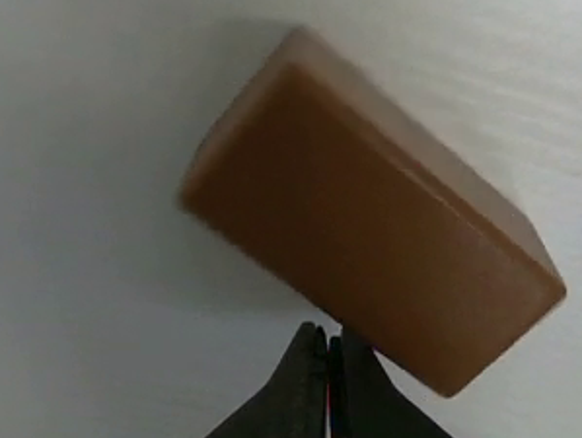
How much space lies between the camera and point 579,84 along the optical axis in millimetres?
135

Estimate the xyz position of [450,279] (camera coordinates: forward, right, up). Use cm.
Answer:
(12.2, 2.6, -1.0)

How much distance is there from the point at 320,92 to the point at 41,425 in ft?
0.36

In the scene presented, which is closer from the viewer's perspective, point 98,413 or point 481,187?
point 481,187

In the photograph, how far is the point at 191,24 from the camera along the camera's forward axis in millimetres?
135

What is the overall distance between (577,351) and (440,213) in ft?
0.21

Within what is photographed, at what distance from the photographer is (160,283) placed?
0.16 m

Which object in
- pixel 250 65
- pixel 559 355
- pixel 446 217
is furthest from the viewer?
pixel 559 355

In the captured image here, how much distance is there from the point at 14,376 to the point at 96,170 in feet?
0.18

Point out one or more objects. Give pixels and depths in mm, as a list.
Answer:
- dark reddish-brown block (366, 215): 118 mm

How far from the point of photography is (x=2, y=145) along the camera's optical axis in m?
0.15

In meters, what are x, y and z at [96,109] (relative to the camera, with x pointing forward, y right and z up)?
(0.143, -0.036, 0.020)

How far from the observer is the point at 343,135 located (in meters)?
0.11

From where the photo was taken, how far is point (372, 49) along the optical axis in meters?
0.14

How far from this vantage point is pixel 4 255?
0.16 meters

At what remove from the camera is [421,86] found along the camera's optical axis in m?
0.14

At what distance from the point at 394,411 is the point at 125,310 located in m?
0.08

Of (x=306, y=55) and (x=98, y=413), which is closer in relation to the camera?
(x=306, y=55)
